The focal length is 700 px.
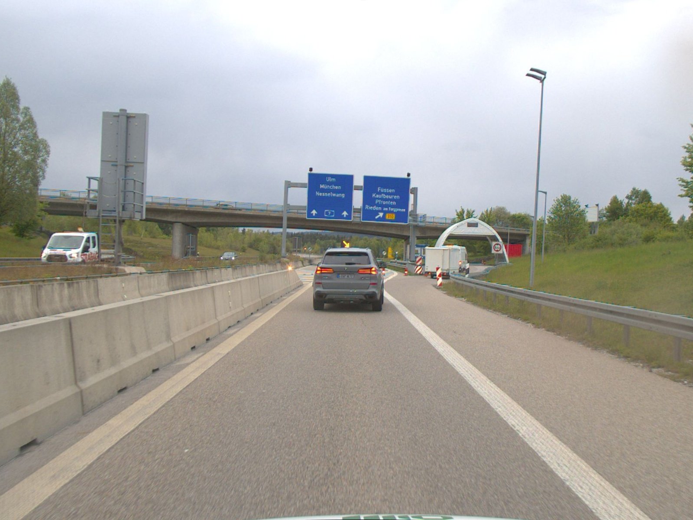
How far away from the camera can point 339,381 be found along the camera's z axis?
28.4 feet

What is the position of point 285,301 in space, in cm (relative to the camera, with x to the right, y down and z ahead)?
(-209, 138, 2413)

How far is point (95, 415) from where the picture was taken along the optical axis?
669 cm

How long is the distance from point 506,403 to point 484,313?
12.8 meters

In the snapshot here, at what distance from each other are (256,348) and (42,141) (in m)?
66.3

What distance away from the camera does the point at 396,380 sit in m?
8.74

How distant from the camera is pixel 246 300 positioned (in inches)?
694

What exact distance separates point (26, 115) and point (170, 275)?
52277 mm

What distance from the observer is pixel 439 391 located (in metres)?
8.05

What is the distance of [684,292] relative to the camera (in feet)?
69.0

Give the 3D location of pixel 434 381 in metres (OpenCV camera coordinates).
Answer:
(1.11, 1.45, 8.78)

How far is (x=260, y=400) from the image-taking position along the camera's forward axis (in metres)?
7.52

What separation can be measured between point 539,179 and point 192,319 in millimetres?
26533

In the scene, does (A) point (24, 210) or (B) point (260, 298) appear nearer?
(B) point (260, 298)

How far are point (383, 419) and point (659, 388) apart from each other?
3897 millimetres

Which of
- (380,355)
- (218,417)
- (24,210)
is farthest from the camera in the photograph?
(24,210)

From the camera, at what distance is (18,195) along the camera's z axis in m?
66.8

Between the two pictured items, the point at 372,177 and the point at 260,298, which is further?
the point at 372,177

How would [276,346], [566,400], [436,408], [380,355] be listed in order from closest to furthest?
1. [436,408]
2. [566,400]
3. [380,355]
4. [276,346]

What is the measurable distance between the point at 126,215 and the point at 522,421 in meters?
17.2

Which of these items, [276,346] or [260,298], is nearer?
[276,346]

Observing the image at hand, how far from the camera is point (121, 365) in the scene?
7803mm

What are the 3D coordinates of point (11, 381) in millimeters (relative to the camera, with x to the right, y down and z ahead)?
(-2486, 856, 5253)
